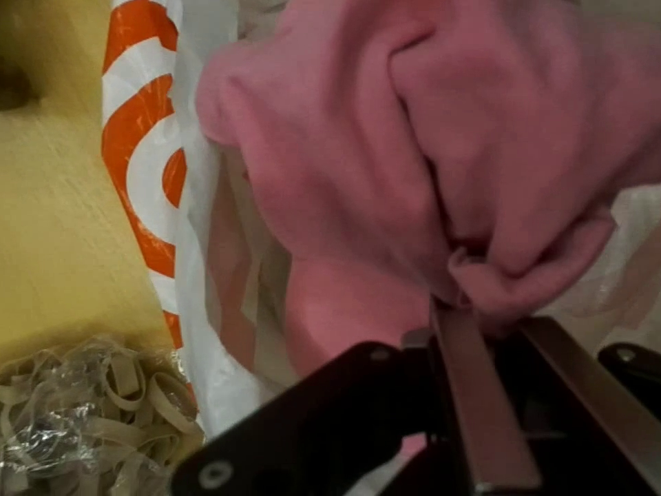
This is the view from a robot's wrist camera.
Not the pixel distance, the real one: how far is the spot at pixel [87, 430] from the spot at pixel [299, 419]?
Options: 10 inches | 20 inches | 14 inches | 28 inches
14 inches
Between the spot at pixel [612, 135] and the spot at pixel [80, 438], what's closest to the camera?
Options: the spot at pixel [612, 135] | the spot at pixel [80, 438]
the spot at pixel [612, 135]
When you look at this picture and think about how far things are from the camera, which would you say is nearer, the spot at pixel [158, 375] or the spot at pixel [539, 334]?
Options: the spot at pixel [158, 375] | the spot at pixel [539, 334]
the spot at pixel [539, 334]
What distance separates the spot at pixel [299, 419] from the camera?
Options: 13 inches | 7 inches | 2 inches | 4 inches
4 inches
